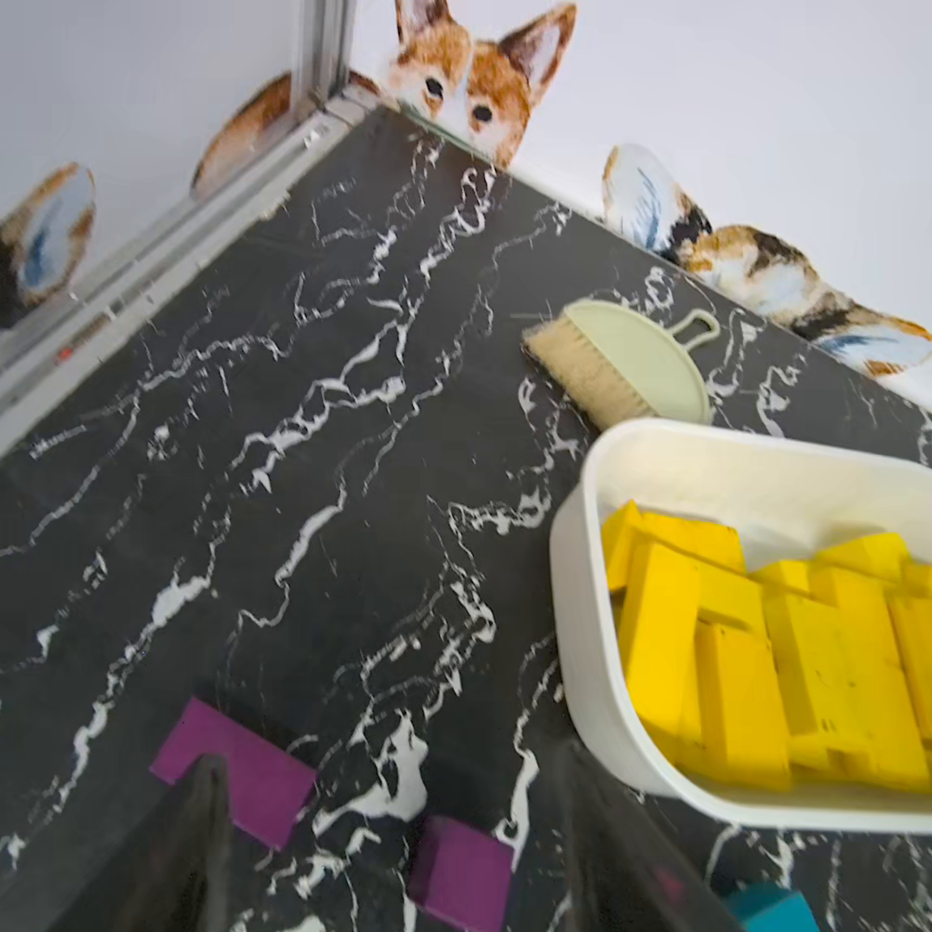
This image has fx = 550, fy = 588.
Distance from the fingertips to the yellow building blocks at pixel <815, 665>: 24.6 cm.
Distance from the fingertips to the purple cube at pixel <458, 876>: 13.7 cm.
